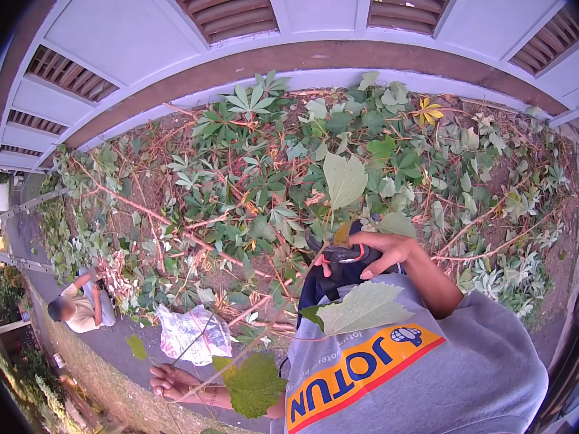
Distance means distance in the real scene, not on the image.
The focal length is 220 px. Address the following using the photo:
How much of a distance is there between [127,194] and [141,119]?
2.187ft

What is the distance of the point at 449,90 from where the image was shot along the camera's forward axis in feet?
3.523

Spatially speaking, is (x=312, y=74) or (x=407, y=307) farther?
(x=312, y=74)

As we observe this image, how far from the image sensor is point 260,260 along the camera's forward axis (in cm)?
141.4

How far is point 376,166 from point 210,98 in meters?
1.183

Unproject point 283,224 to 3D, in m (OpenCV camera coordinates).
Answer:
(-0.038, 0.043, 1.331)

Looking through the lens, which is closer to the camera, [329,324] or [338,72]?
[329,324]

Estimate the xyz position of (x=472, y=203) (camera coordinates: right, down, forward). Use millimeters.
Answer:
(1158, -92, 1061)

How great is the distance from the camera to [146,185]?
1.565 meters

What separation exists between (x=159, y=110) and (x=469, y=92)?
230.8 cm

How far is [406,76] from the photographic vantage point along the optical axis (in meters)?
1.043

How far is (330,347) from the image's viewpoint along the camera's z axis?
263 mm

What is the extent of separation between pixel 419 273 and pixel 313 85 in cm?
135.4

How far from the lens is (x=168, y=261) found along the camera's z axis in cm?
150.6

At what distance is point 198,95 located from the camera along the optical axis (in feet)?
4.174

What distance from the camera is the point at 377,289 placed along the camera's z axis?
20.8 centimetres

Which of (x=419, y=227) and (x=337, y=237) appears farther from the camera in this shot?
(x=419, y=227)

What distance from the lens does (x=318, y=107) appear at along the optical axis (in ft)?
4.320

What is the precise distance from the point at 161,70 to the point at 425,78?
1.594 metres

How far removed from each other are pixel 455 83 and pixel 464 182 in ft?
2.272

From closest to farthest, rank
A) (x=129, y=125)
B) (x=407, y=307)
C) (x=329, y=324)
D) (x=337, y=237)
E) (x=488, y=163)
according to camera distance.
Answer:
(x=329, y=324), (x=337, y=237), (x=407, y=307), (x=488, y=163), (x=129, y=125)

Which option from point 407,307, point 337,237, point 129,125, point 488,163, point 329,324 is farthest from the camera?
point 129,125

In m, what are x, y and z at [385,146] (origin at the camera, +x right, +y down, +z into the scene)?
(0.546, -0.408, 1.152)
